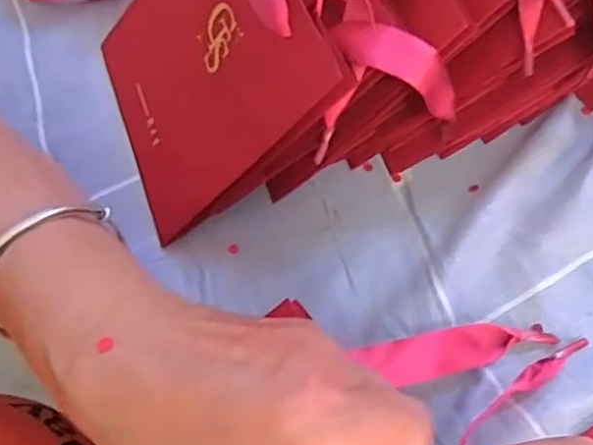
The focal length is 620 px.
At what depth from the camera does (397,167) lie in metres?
0.33

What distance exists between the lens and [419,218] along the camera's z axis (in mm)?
318

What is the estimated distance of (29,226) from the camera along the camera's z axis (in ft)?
0.82

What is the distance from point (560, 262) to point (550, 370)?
0.06 m

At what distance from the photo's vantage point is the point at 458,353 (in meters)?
0.28

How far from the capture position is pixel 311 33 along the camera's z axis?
0.876ft

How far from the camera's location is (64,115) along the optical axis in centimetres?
38.6

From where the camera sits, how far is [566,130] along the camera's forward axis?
0.32 m

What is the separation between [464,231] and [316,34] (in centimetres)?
11.6

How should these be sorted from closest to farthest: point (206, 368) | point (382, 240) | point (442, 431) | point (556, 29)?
1. point (206, 368)
2. point (556, 29)
3. point (442, 431)
4. point (382, 240)

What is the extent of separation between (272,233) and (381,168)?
68 mm

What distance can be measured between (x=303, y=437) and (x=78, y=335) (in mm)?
84

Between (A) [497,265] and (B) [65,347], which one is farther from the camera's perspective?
(A) [497,265]

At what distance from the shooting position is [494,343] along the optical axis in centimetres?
28.5

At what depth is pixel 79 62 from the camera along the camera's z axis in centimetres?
39.3

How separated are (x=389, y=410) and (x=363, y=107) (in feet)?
0.48

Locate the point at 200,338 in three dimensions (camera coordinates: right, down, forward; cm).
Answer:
(-3.1, 3.8, 20.8)

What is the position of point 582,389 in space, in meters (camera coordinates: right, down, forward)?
(0.131, 0.077, 0.273)

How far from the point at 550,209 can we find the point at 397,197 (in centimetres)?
7.9

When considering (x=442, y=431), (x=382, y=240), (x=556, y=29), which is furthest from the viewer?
(x=382, y=240)

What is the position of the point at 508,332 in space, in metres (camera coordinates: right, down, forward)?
(0.100, 0.052, 0.284)

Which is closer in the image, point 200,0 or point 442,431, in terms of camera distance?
point 442,431

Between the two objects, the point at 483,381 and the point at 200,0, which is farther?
the point at 200,0
